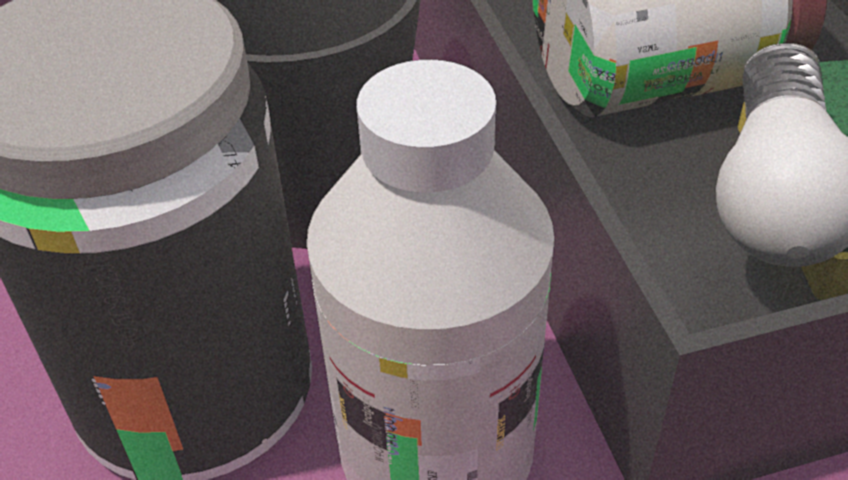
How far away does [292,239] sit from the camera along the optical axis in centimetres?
37.2

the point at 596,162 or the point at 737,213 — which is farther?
the point at 596,162

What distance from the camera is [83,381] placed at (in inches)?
10.59

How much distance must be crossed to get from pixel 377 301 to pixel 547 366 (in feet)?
0.397

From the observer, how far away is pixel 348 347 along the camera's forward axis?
0.805 feet

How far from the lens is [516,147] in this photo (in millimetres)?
338

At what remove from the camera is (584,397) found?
1.070ft

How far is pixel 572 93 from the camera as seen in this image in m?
0.402

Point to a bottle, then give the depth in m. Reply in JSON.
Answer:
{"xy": [432, 286], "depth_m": 0.226}

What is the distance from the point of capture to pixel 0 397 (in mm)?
332

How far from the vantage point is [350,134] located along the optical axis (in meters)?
0.332

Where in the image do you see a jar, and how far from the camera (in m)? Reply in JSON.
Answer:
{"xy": [149, 232], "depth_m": 0.229}

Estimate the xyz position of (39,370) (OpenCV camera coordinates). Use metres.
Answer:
(-0.129, 0.044, 0.339)

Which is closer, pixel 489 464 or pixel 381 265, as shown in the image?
pixel 381 265

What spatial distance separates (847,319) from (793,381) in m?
0.024

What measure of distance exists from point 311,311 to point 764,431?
6.09 inches

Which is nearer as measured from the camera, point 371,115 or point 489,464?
point 371,115

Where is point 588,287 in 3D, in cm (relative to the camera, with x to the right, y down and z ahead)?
(4.8, 1.4, 29.8)

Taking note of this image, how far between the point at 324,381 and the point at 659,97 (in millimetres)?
171
